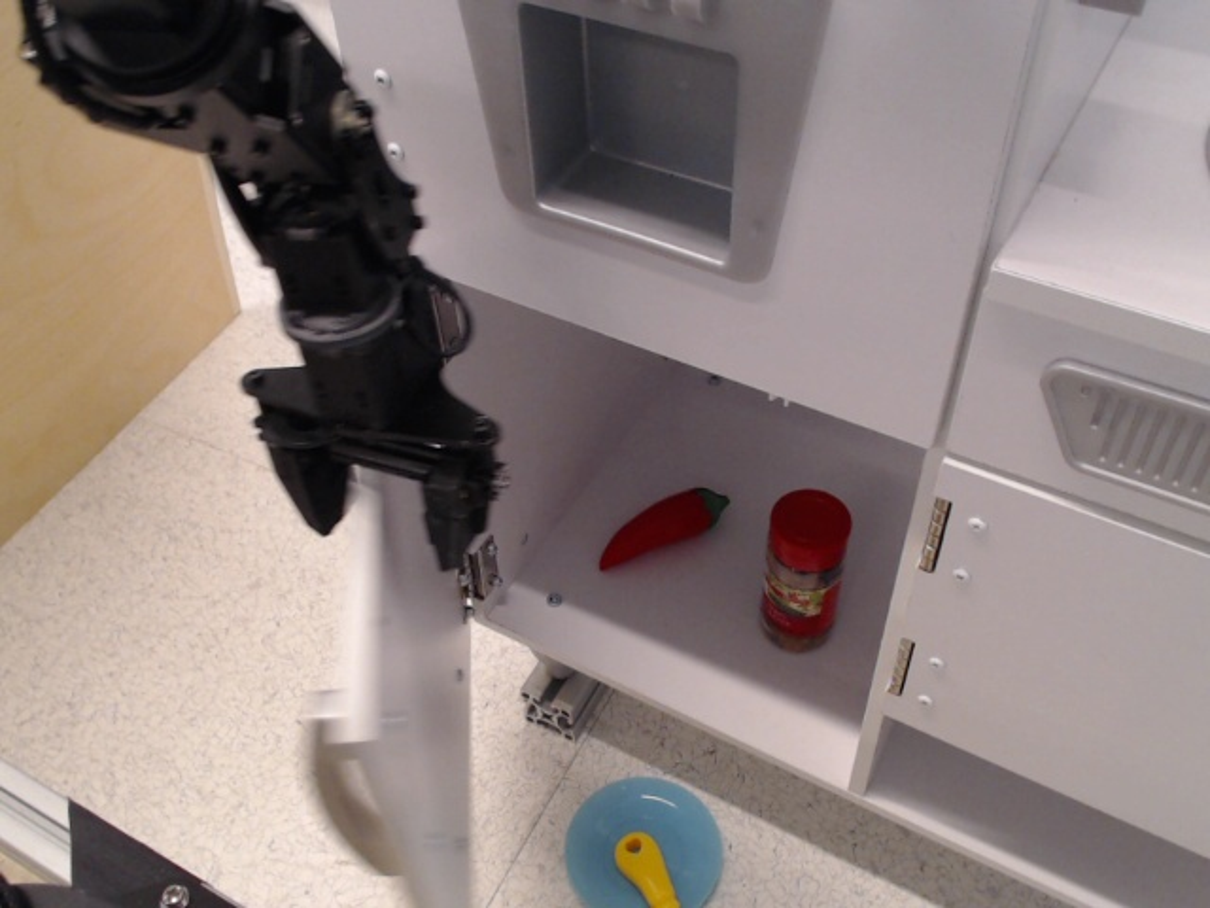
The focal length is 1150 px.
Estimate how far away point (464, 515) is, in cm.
41.4
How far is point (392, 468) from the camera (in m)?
0.423
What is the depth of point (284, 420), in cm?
42.7
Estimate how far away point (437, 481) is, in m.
0.404
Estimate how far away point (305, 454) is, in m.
0.428
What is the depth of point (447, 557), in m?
0.434
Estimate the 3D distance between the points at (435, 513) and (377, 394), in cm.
5.2
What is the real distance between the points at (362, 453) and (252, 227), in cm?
9.9
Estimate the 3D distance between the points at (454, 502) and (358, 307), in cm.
8.0
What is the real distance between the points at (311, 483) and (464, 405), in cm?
7.6
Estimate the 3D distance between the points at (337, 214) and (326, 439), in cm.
10.1
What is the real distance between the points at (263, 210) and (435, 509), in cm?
11.9
